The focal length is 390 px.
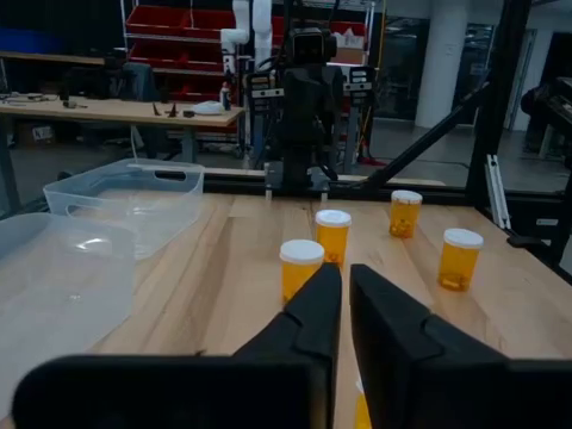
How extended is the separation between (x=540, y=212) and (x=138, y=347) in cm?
79.0

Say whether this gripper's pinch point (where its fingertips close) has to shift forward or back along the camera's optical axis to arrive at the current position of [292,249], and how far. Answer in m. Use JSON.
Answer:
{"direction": "forward", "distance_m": 0.287}

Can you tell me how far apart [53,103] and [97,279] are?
2699 mm

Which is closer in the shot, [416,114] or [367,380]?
[367,380]

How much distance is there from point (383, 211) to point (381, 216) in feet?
0.10

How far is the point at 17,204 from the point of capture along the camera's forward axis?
2943 mm

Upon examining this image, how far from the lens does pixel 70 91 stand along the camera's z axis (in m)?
2.95

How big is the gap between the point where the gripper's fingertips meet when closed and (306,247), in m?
0.29

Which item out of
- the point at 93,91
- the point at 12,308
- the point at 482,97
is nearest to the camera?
the point at 12,308

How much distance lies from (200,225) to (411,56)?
5173 millimetres

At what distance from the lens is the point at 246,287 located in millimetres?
447

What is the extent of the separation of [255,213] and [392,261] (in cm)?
25.7

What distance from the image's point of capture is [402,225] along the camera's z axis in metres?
0.60

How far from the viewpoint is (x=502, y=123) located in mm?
710

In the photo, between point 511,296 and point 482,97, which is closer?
point 511,296

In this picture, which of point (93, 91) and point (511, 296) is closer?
point (511, 296)

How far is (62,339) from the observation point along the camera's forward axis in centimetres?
35.4

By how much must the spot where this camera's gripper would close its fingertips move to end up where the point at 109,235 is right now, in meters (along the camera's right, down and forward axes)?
(-0.195, 0.001, 0.292)

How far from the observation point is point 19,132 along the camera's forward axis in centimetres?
450.1

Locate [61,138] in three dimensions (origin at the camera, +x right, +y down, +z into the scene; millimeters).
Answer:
(-2591, -876, 4655)

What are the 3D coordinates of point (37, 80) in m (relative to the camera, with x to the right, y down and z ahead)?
(-2.509, -1.359, 4.091)

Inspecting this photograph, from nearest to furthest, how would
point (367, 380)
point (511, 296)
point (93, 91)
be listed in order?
point (367, 380) < point (511, 296) < point (93, 91)

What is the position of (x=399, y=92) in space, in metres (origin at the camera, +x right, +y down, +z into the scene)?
(1.548, -1.658, 5.139)

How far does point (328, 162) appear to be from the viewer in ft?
2.56

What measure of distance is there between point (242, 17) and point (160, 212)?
8.093 ft

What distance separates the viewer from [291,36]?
55.5 centimetres

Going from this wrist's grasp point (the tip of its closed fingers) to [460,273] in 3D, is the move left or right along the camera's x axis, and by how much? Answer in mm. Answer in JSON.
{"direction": "right", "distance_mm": 193}
